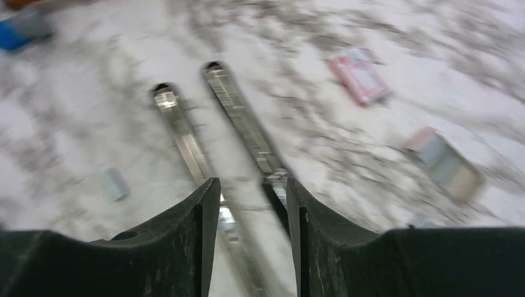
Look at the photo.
- what's the side-to-side gap from the fingers to the red-and-white packet seen at <350, 64>
- Right by 10.5 cm
- How far is the strip seen at <166, 98> laterally from where the fingertips are?
- Left by 9.7 cm
- Along the gripper's pointing direction, how far is the fingertip plane from the red-and-white packet seen at <350, 64>?
- Approximately 19.2 cm
- How deep is the strip seen at <166, 98> relative to the fingertips, in the gripper's pointing direction?
- Approximately 14.1 cm
